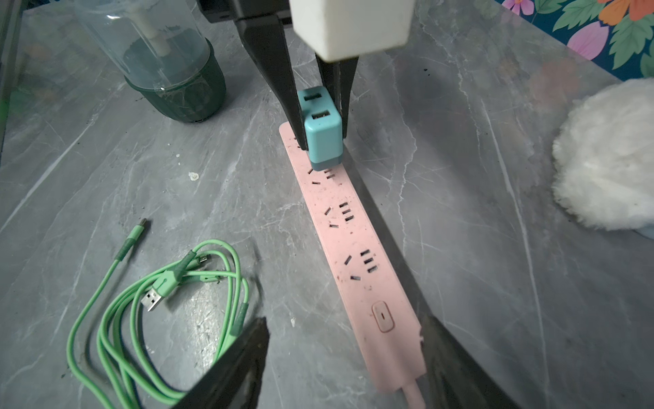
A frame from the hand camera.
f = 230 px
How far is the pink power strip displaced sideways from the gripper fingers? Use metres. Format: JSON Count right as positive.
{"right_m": 0.014}
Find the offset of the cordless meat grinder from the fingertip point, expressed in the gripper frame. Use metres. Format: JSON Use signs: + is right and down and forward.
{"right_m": -0.164, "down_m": -0.098, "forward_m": 0.182}
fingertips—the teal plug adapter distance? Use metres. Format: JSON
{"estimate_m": 0.109}
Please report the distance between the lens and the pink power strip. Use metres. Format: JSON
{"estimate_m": 0.176}
